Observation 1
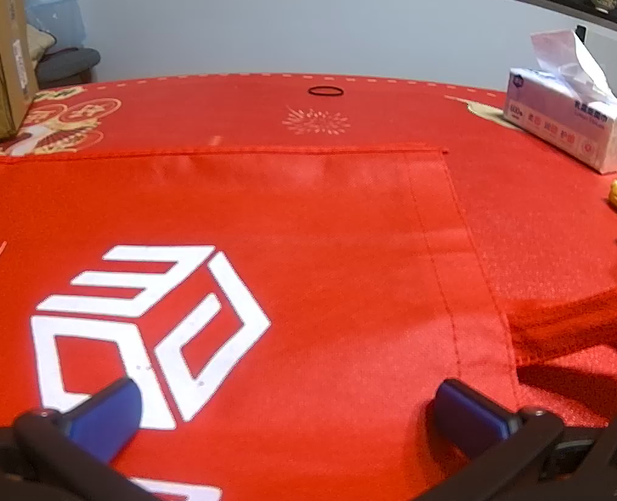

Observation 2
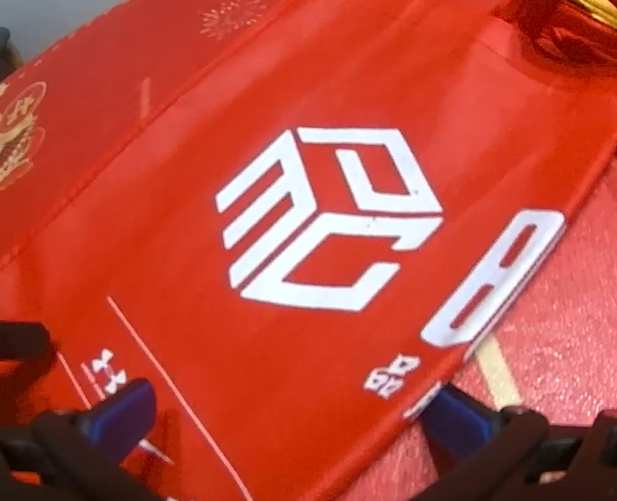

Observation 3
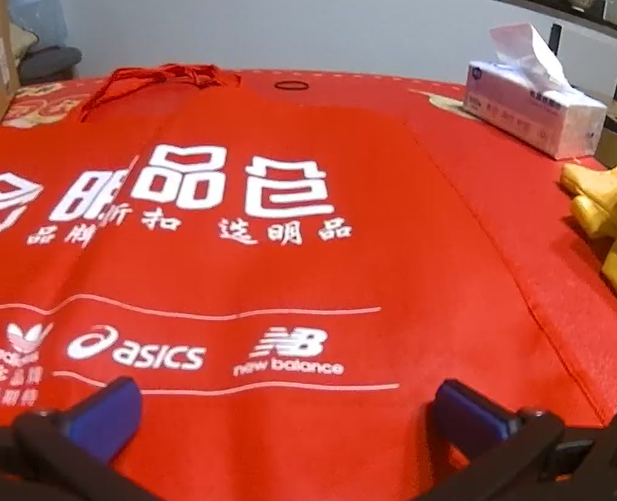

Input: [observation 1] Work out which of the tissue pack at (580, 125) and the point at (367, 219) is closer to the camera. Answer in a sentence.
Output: When the tissue pack at (580, 125) and the point at (367, 219) are compared by distance to the camera, the closer is the point at (367, 219).
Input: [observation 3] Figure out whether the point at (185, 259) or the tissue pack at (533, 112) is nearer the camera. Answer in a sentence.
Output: The tissue pack at (533, 112) and the point at (185, 259) differ in depth, and the closer of them is the point at (185, 259).
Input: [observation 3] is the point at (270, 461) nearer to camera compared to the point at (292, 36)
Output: Yes.
